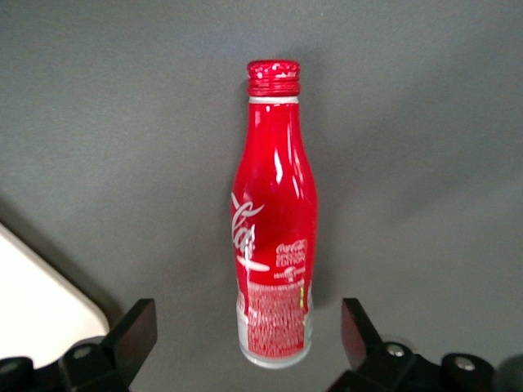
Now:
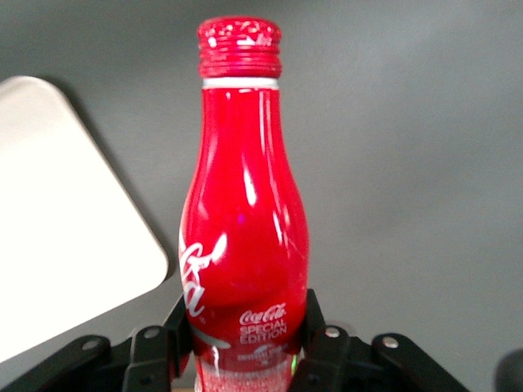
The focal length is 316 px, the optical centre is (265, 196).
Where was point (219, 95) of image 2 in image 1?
moved
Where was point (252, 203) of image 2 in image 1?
moved
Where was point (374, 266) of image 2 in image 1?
[435, 273]
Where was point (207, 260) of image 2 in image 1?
moved
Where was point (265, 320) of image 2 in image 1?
moved
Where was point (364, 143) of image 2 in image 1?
[401, 68]
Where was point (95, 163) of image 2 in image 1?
out of view
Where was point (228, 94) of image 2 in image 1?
moved
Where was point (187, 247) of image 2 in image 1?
moved
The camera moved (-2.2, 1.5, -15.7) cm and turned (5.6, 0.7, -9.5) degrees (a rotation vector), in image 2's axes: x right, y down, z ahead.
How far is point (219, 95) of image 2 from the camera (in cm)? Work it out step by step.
Same point in image 1: it moved, so can't triangulate
Depth by eye ≈ 9.9 cm
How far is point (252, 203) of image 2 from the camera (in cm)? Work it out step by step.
Same point in image 1: it moved, so can't triangulate
Depth by eye ≈ 10.2 cm
